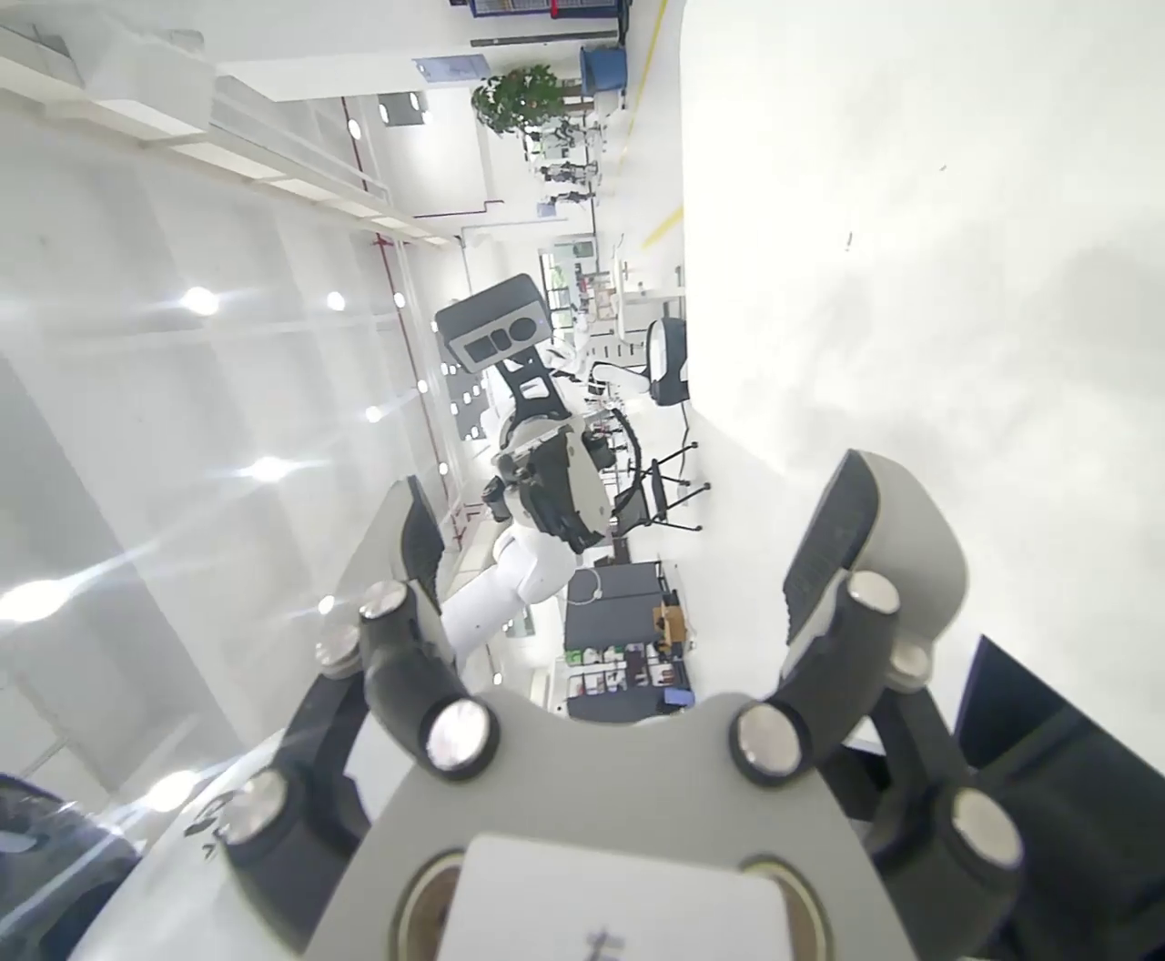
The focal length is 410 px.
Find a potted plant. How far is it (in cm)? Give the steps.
Location: (520, 98)
Endpoints: (477, 115), (564, 84)
Span in the image = √((564 - 477)² + (115 - 84)²) = 92 px
Real span ≈ 102.2 cm
Depth = focal length · real span / span in the image = 410 · 102.2 / 92 = 455.5 cm
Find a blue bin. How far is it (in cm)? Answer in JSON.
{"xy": [604, 68], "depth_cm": 389.0}
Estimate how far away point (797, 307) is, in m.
0.349
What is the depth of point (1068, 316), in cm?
15.5
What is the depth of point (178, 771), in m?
3.763
